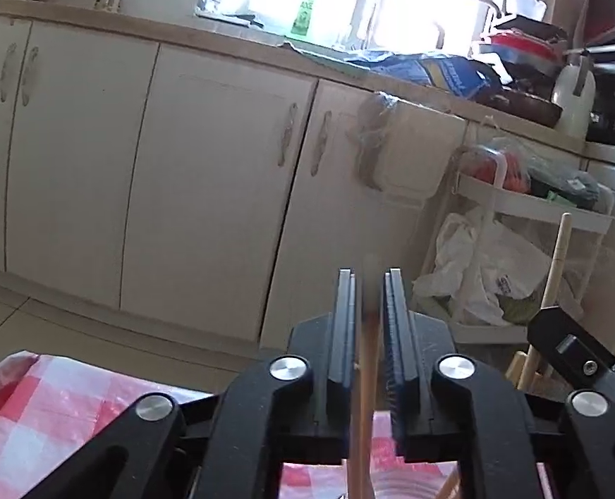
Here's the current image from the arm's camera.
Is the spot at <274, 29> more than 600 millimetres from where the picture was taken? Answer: yes
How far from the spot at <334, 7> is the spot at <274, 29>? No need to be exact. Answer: 233 millimetres
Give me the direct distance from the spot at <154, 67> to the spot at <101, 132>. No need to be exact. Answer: 195 millimetres
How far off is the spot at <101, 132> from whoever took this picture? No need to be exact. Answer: 897 millimetres
